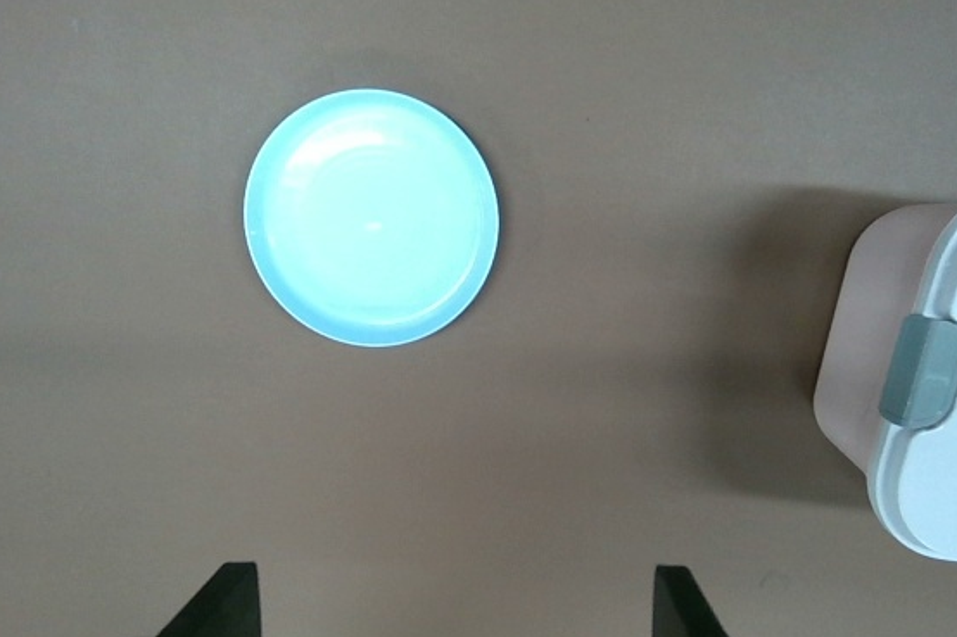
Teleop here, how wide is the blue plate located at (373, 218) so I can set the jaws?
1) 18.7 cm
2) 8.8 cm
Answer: 1
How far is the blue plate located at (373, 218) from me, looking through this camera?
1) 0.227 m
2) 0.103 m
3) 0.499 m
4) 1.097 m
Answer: 3
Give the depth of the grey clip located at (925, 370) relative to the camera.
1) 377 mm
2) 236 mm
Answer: 1
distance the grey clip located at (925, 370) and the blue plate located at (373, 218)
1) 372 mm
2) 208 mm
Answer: 1
